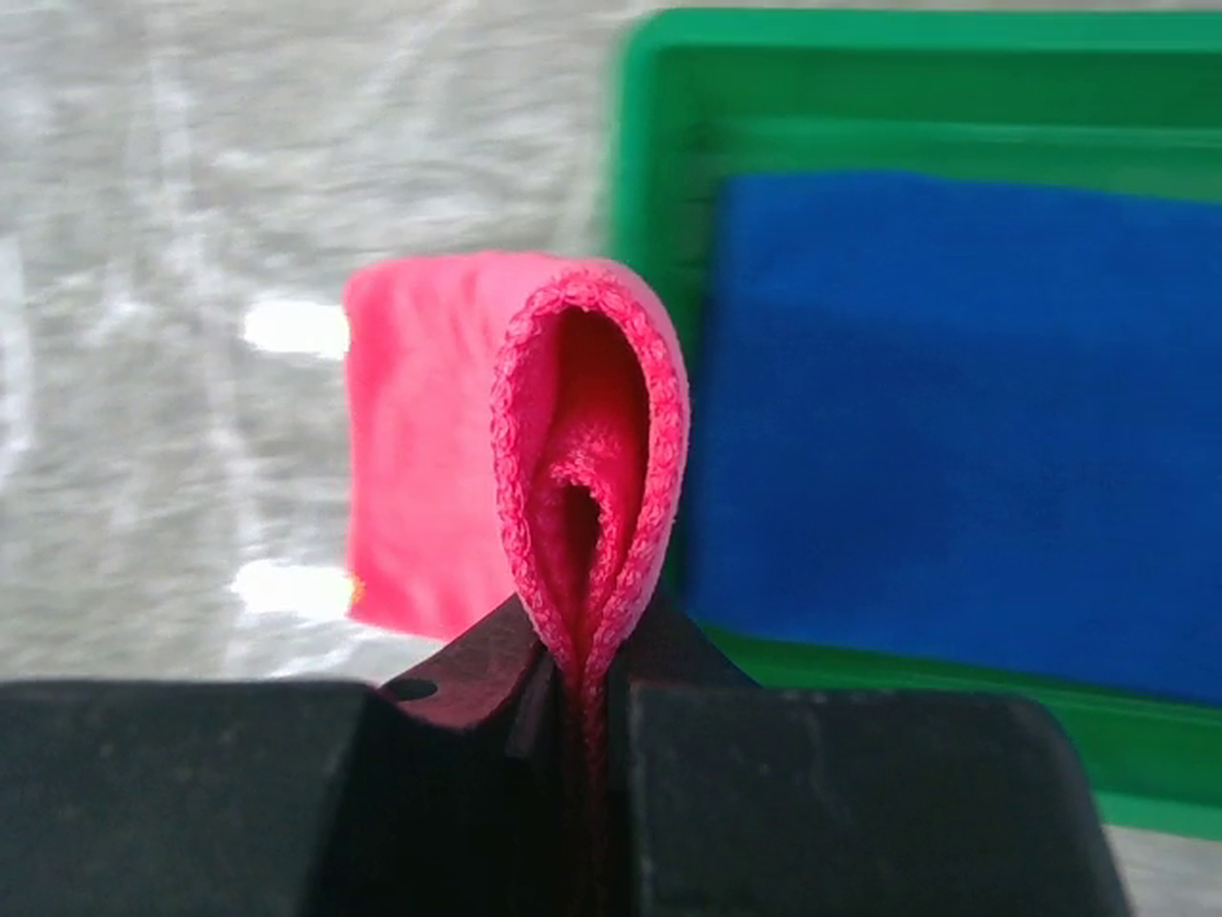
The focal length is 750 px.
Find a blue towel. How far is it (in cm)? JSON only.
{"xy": [957, 447], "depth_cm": 27.9}
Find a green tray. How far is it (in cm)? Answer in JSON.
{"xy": [1089, 100], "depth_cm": 24.5}
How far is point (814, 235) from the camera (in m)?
0.279
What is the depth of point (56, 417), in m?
0.357
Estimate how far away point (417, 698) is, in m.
0.071
